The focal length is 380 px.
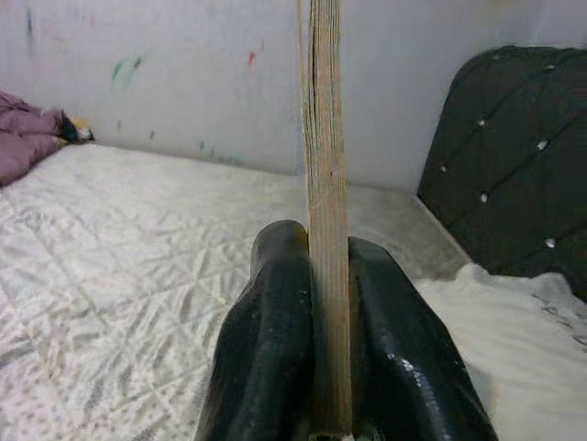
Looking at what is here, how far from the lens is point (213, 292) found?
0.730 m

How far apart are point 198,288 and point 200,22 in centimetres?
93.3

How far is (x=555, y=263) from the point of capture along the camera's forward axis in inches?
29.82

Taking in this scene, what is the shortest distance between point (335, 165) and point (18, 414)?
0.577 meters

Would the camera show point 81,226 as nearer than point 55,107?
Yes

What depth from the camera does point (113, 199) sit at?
1.003 metres

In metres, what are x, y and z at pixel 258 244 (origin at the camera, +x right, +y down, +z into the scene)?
(-0.009, 0.006, 0.091)

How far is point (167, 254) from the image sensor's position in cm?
82.1

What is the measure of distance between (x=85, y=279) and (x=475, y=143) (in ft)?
3.462

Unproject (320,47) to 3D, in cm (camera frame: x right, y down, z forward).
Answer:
(0.6, -4.0, 8.7)

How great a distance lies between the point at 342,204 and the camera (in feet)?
0.253

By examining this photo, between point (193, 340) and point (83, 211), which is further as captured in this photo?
point (83, 211)

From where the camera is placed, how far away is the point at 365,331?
0.203ft

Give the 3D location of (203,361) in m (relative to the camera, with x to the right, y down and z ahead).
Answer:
(-0.143, 0.223, 0.579)

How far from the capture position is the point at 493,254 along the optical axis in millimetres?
940

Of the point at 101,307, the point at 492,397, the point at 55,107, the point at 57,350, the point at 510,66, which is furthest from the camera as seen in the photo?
the point at 55,107

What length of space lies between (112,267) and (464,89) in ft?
3.743

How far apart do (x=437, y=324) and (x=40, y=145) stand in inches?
55.17

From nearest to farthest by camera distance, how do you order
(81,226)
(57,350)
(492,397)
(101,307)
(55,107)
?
(492,397)
(57,350)
(101,307)
(81,226)
(55,107)

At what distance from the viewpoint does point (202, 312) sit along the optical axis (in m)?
0.675

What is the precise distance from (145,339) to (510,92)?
102.6 centimetres

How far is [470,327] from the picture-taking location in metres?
0.566

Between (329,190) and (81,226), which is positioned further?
(81,226)
